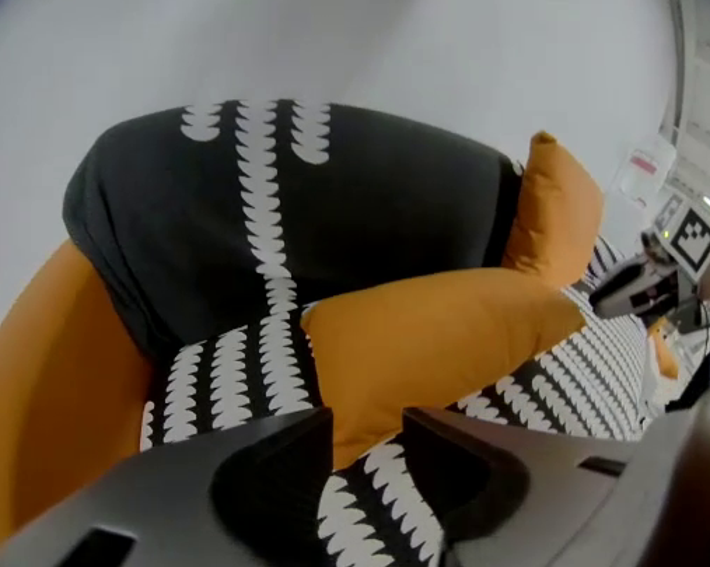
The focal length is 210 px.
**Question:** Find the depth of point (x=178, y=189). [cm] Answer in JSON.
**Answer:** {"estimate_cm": 18.3}

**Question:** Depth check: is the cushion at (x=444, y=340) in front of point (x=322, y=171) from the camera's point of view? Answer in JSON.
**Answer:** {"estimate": true}

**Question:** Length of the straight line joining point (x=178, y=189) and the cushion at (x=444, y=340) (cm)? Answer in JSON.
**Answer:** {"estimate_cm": 30.6}

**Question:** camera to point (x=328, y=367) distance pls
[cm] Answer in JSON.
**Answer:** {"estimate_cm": 16.6}

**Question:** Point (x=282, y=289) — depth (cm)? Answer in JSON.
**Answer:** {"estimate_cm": 28.8}

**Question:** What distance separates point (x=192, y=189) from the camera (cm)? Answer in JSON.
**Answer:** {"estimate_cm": 19.1}

